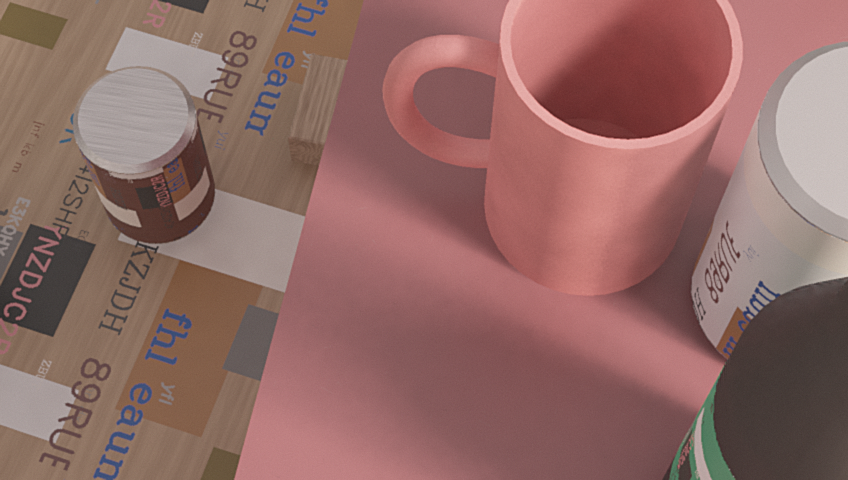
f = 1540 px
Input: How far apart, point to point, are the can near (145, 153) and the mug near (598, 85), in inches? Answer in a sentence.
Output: distance from the can near (145, 153) to the mug near (598, 85) is roughly 17.1 inches
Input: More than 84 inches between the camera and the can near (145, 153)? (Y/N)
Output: N
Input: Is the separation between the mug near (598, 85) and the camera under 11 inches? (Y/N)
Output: N
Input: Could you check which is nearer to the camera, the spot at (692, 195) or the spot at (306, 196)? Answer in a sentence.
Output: In the depth comparison of the spot at (692, 195) and the spot at (306, 196), the closer one is the spot at (692, 195).
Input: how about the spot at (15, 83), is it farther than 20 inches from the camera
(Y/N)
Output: Y
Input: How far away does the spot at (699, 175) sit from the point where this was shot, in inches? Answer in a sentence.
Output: In camera coordinates, the spot at (699, 175) has a depth of 19.4 inches.
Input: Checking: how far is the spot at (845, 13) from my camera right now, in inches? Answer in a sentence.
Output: From where the picture was taken, the spot at (845, 13) is about 23.2 inches away.
